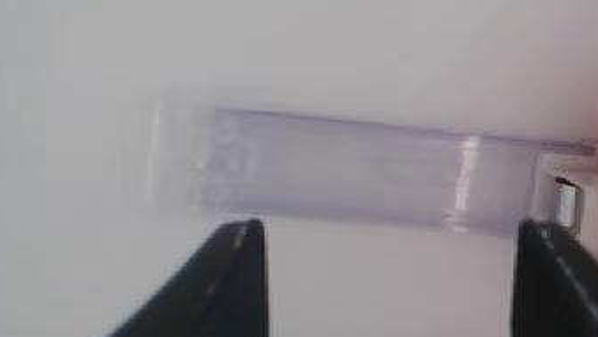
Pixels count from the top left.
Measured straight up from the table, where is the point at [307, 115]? 0 mm
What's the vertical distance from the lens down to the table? 277 mm
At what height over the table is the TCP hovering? 161 mm
